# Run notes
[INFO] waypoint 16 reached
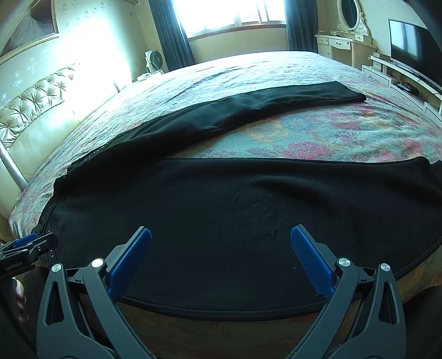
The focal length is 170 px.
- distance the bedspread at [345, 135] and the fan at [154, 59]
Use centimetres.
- 292.9 cm.
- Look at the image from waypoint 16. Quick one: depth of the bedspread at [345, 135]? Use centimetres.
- 23.0 cm.
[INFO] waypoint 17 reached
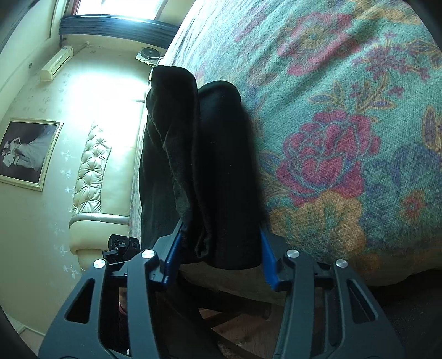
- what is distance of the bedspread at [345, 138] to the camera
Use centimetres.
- 7.2 cm.
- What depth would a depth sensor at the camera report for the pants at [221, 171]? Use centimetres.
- 11.4 cm.
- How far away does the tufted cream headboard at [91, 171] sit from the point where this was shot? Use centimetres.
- 118.5 cm.
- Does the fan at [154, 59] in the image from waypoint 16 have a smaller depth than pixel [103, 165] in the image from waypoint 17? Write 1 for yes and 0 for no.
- 0
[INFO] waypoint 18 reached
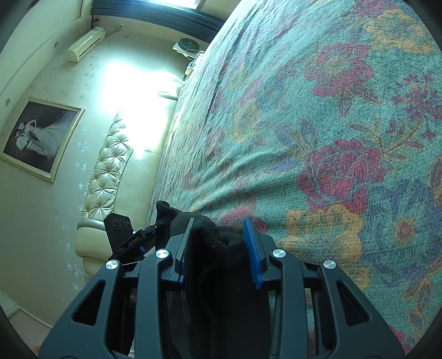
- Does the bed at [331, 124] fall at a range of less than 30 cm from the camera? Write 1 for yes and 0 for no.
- 1
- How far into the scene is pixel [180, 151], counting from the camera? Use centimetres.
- 64.9 cm.
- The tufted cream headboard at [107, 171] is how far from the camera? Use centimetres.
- 114.2 cm.
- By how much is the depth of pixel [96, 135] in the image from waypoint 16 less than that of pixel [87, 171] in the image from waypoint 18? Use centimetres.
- 74.6 cm.
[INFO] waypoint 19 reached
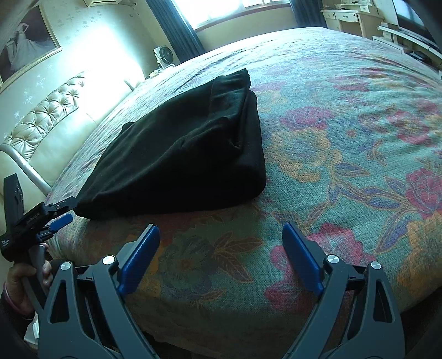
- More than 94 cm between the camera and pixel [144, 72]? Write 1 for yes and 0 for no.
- 1
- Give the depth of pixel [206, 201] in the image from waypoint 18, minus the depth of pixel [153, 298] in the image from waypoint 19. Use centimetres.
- 17.6 cm.
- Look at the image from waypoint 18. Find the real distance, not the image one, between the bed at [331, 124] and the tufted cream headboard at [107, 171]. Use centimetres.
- 143.3 cm.
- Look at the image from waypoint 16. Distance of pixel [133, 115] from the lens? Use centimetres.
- 51.3 cm.
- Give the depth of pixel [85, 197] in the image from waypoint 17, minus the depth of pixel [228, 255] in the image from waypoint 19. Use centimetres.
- 96.6 cm.
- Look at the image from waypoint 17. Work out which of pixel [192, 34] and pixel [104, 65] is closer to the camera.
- Pixel [192, 34].
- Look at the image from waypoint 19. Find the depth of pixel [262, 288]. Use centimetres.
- 9.5 cm.
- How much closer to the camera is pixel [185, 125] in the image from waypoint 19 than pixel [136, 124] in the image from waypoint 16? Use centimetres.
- 25.1 cm.
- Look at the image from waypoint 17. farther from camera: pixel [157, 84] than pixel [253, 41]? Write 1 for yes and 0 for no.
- 0
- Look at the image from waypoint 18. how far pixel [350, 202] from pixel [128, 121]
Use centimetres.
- 163.2 cm.
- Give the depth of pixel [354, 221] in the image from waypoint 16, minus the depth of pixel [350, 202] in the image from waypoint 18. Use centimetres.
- 4.1 cm.
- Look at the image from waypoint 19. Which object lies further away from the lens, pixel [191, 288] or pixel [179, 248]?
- Pixel [179, 248].
